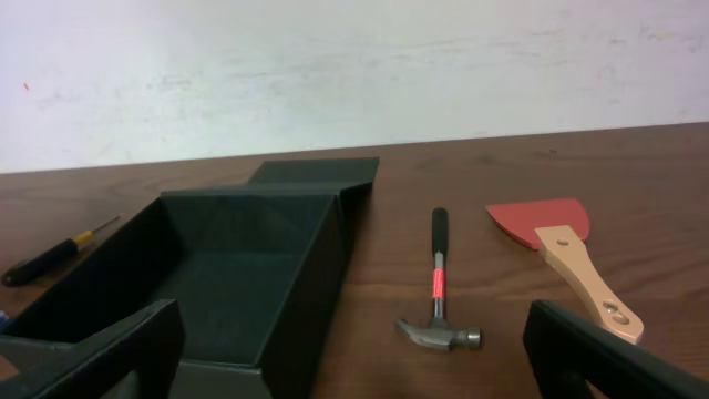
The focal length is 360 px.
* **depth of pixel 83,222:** 0.52 m
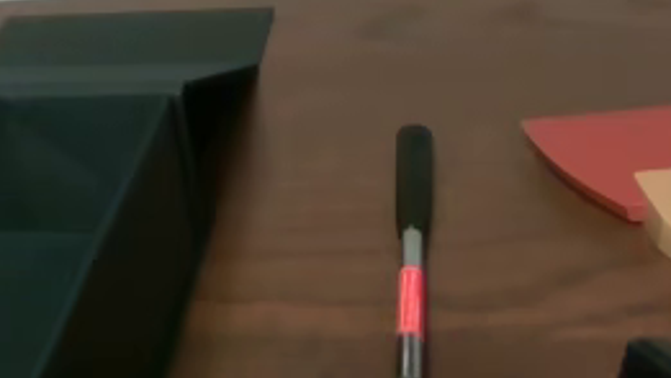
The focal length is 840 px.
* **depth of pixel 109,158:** 0.34 m
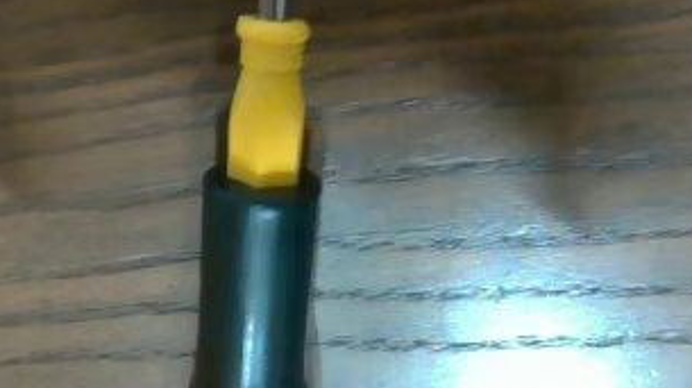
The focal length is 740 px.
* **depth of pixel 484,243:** 0.13 m
